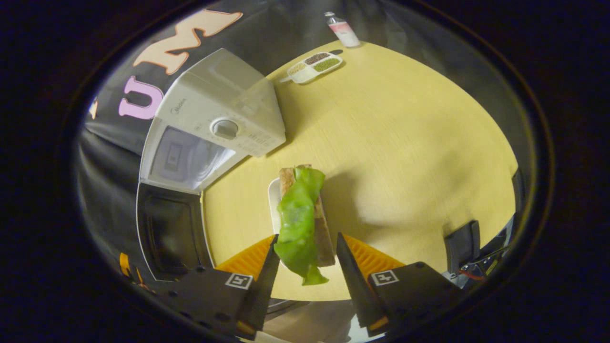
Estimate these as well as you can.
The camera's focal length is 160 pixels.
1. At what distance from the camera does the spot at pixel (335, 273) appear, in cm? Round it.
About 19 cm
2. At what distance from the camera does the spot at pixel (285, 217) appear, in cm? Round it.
About 11 cm
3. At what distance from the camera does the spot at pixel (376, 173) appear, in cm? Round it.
About 20 cm
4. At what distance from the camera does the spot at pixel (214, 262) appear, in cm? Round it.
About 35 cm
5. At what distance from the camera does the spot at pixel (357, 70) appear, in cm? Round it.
About 26 cm
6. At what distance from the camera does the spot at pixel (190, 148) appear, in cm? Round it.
About 47 cm
